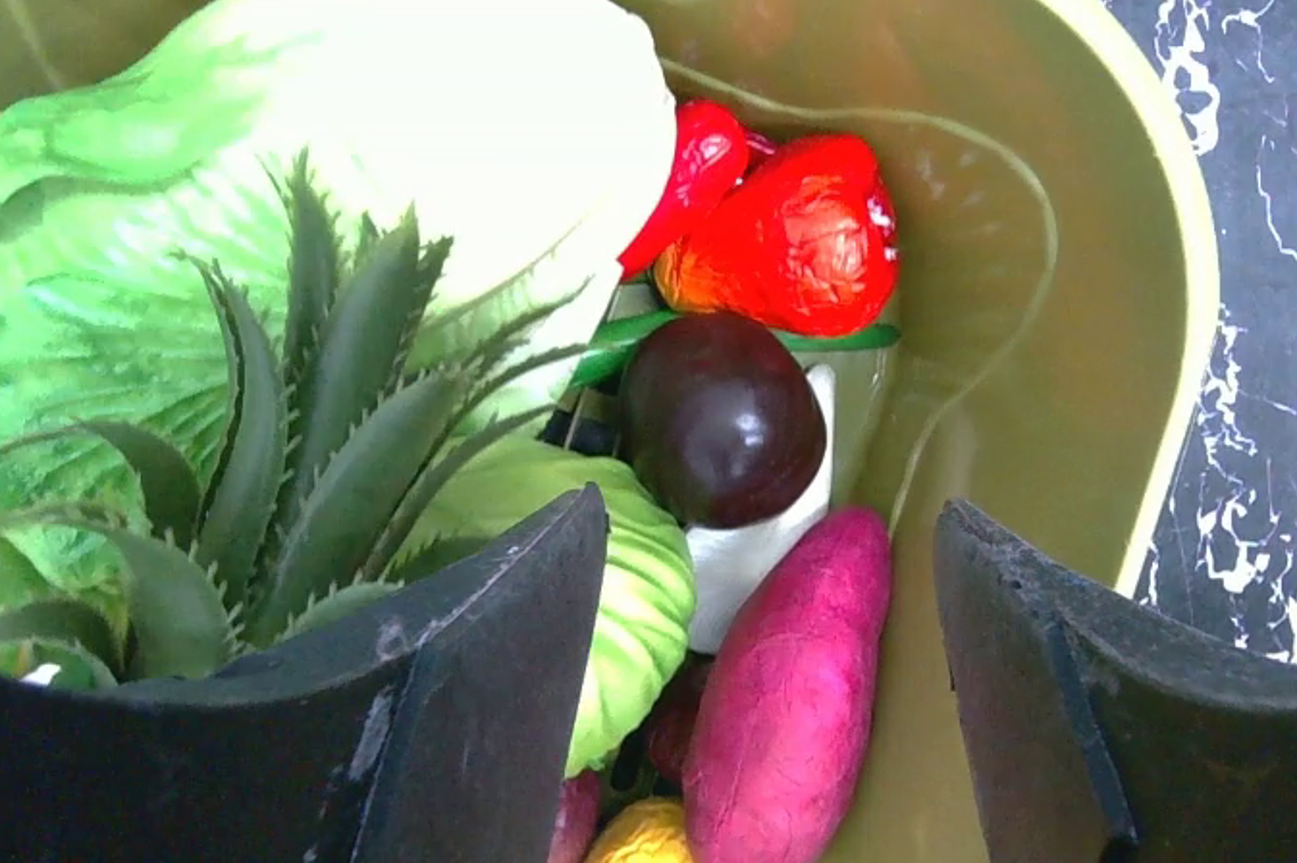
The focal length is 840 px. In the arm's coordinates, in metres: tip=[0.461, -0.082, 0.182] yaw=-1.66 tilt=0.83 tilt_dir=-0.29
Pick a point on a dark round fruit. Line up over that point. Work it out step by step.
Dark round fruit: pixel (719, 405)
Where the gripper would land: (708, 459)
Offset right in the picture ≈ 0.003 m
Offset up in the picture ≈ 0.014 m
Picture right, in the arm's axes = (cos(yaw), sin(yaw)) = (cos(-1.66), sin(-1.66)) = (-0.089, -0.996)
Picture up, in the arm's axes = (-sin(yaw), cos(yaw)) = (0.996, -0.089)
Move = offset right × picture right + offset up × picture up = 0.003 × (-0.089, -0.996) + 0.014 × (0.996, -0.089) = (0.014, -0.004) m
Goal = tip + move = (0.461, -0.082) + (0.014, -0.004) = (0.475, -0.086) m
Length of the move = √(0.014² + (-0.004)²) = 0.015 m
Lined up before the move (within 0.02 m)? 0.015 < 0.02, so yes
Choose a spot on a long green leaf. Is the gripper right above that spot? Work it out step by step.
Long green leaf: pixel (344, 515)
Where the gripper would land: (708, 459)
Offset right in the picture ≈ -0.070 m
Offset up in the picture ≈ 0.002 m
Picture right, in the arm's axes = (cos(yaw), sin(yaw)) = (cos(-1.66), sin(-1.66)) = (-0.089, -0.996)
Picture up, in the arm's axes = (-sin(yaw), cos(yaw)) = (0.996, -0.089)
Move = offset right × picture right + offset up × picture up = -0.070 × (-0.089, -0.996) + 0.002 × (0.996, -0.089) = (0.008, 0.070) m
Goal = tip + move = (0.461, -0.082) + (0.008, 0.070) = (0.469, -0.012) m
Length of the move = √(0.008² + 0.070²) = 0.070 m
Lined up (within 0.02 m)? 0.070 ≥ 0.02, so no
